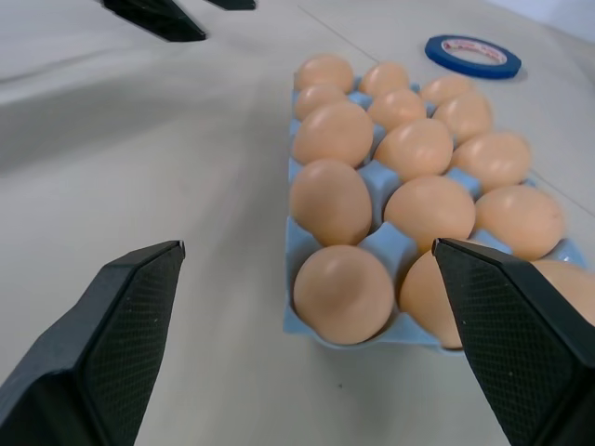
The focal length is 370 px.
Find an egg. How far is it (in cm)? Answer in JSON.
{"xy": [344, 290], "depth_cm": 14.1}
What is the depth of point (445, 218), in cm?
16.9
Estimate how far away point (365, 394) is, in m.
0.15
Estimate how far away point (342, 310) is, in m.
0.14
